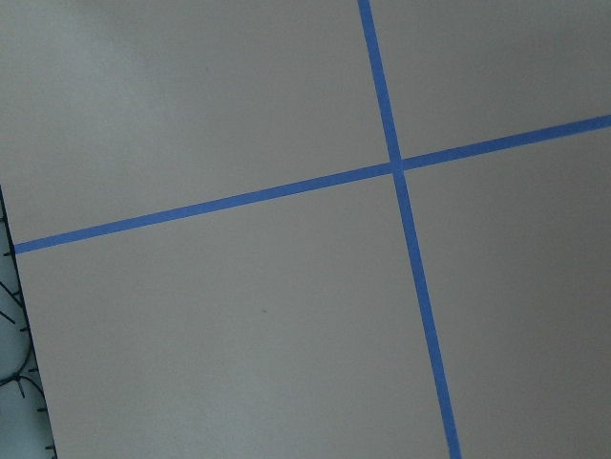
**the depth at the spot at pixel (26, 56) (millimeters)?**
~451 mm

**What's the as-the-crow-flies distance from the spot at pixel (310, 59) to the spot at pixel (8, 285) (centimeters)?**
~39.5 cm

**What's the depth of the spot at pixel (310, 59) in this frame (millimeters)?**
~406 mm

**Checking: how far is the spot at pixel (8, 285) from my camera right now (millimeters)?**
~475 mm

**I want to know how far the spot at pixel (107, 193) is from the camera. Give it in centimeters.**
~44.3 cm

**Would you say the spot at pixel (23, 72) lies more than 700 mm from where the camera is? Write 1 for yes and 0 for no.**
0

